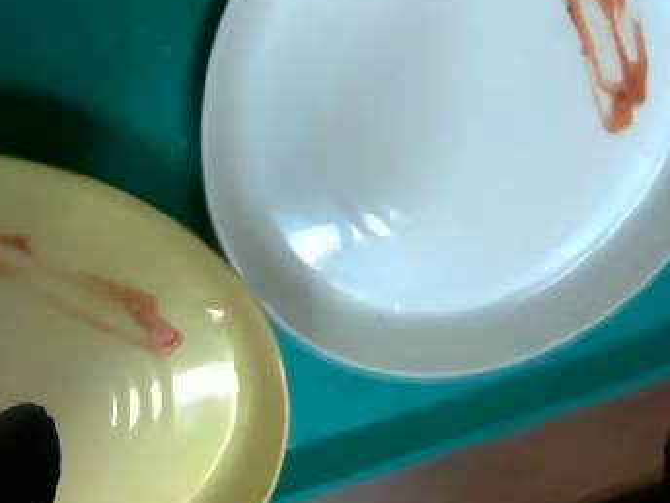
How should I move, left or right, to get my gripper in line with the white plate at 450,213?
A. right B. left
A. right
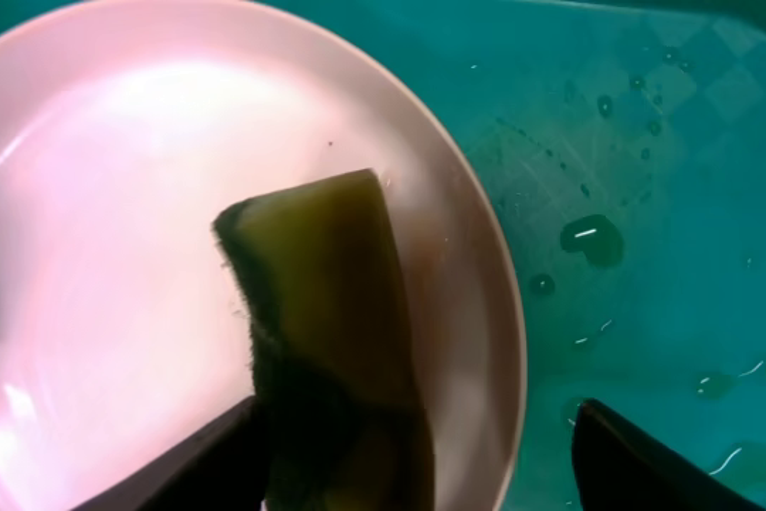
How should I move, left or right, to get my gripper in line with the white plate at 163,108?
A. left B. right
A. left
